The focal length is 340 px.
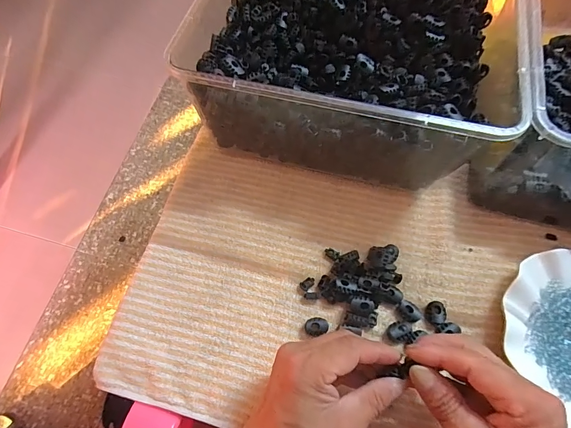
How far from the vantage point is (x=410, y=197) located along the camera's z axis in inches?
15.90

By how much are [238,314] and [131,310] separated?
10.9 centimetres

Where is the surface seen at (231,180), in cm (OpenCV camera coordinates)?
(-6.7, -4.0, 41.0)

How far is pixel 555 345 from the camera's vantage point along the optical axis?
33.4cm

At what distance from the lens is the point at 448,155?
1.057ft

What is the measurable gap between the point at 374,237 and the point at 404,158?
0.301 feet

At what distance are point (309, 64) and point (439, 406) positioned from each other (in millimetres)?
350

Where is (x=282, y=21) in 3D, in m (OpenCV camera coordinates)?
(-0.005, -0.219, 0.392)

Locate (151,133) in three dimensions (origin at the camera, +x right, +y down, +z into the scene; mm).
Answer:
(-428, -256, 1051)

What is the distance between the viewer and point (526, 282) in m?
0.35

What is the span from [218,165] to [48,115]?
1009mm

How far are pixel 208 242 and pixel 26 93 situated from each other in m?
1.19

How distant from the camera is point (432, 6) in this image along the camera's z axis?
1.276 feet

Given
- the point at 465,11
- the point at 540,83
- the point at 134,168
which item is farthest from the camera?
the point at 134,168

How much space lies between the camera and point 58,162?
101.8 cm

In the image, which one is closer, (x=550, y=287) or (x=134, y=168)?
(x=550, y=287)

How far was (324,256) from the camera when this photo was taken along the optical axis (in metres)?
0.37

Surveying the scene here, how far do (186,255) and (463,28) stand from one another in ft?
1.25

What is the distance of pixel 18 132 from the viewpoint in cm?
102.8

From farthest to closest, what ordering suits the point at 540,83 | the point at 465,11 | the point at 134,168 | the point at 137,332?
1. the point at 134,168
2. the point at 465,11
3. the point at 137,332
4. the point at 540,83

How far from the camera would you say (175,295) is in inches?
13.68

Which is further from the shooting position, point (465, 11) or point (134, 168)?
point (134, 168)
